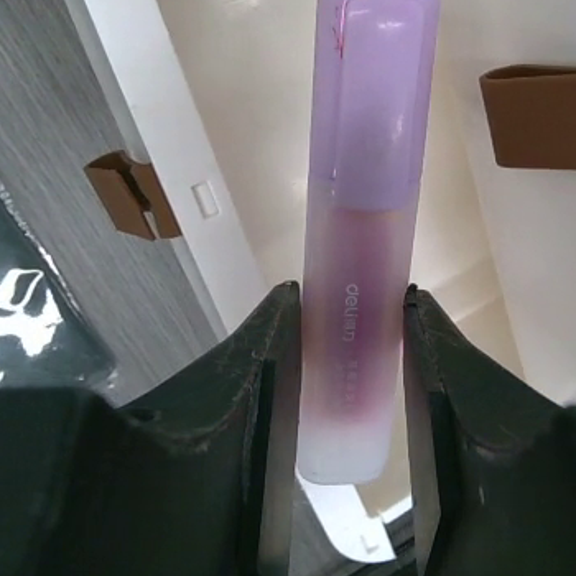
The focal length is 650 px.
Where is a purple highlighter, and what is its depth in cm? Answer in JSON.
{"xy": [377, 15], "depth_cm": 11.6}
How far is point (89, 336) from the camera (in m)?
0.29
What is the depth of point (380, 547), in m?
0.20
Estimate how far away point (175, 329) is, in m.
0.31
